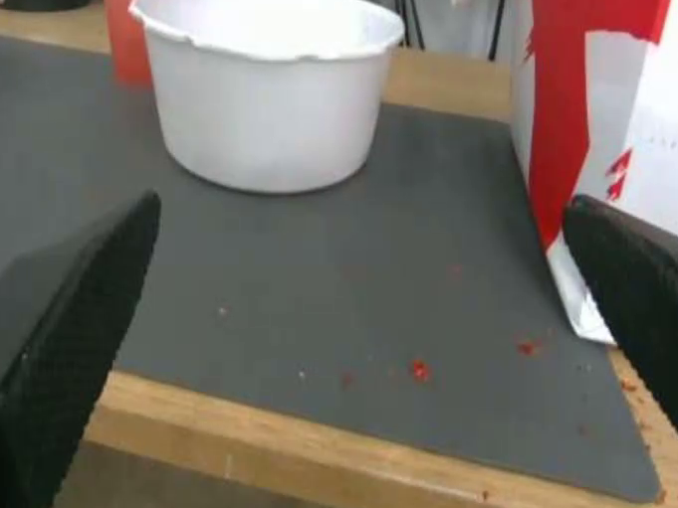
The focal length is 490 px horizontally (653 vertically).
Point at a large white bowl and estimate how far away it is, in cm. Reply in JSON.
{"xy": [270, 71], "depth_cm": 32.4}
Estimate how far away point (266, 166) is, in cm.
36.3
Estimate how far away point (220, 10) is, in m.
0.50
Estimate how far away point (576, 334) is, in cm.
28.4
